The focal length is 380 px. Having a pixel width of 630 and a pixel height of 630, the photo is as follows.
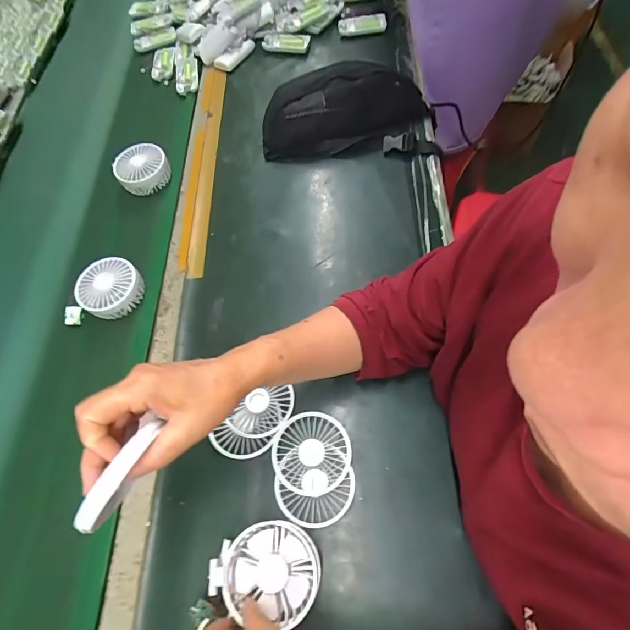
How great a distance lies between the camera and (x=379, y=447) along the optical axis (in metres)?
0.449

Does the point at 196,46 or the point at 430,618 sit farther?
the point at 196,46

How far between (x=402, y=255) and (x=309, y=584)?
1.411 ft

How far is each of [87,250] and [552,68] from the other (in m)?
1.707

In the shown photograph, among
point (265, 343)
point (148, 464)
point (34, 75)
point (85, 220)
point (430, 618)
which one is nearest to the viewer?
point (148, 464)

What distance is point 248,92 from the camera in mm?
698

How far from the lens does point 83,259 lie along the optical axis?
0.594 metres

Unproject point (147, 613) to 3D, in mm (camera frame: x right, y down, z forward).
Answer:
(-176, 312, 402)

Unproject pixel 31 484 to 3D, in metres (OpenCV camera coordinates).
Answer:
(-0.432, 0.257, 0.584)

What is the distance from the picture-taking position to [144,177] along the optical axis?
0.615m

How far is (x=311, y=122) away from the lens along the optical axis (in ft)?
2.068

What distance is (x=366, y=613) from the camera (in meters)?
0.392

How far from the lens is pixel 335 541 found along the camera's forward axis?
0.415 meters

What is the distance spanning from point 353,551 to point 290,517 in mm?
76

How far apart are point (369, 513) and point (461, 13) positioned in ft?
2.636

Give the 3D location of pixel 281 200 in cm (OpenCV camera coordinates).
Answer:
(-5.4, -18.4, 62.0)

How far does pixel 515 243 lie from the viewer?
264mm

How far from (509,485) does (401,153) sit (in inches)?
20.70

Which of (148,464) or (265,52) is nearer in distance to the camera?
(148,464)

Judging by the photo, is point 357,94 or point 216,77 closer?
point 357,94

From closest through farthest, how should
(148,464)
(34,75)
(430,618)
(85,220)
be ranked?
(148,464), (430,618), (85,220), (34,75)

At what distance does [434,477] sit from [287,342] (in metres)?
0.232

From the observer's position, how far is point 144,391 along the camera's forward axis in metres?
0.272
